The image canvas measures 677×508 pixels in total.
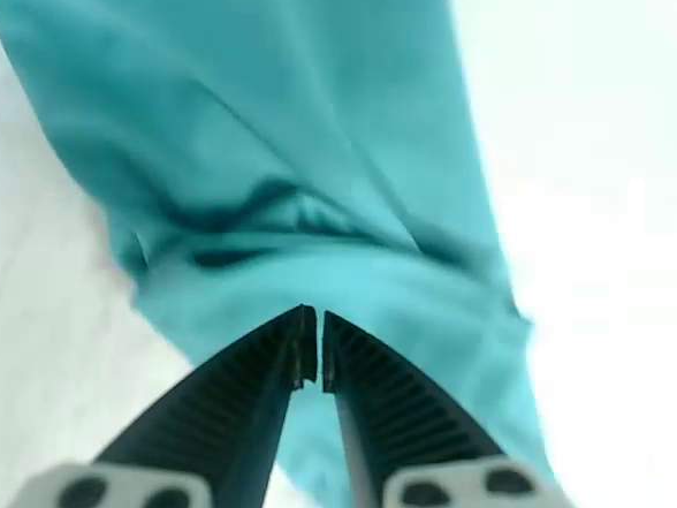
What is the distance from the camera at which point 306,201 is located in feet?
0.611

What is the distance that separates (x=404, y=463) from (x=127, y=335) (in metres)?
0.137

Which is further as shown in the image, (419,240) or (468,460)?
(419,240)

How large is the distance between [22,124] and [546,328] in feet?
0.692

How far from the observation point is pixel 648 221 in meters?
0.220

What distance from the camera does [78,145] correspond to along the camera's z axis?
0.555ft

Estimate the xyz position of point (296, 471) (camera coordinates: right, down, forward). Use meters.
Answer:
(-0.017, 0.088, 0.211)

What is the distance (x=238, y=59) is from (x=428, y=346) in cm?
12.7

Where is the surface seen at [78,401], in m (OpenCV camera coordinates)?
(-0.094, 0.053, 0.189)

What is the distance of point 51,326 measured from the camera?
18.3 centimetres

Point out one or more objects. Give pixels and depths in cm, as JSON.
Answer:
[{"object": "teal shirt", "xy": [310, 146], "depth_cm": 18.3}]

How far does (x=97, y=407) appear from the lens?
19.1 cm

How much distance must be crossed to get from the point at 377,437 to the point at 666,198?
193 millimetres

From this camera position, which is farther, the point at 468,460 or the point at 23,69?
the point at 23,69

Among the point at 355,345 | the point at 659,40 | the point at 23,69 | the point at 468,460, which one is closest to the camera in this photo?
the point at 468,460

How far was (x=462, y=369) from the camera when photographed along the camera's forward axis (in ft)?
0.697

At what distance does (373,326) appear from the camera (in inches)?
7.84

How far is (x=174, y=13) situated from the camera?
17.0 cm
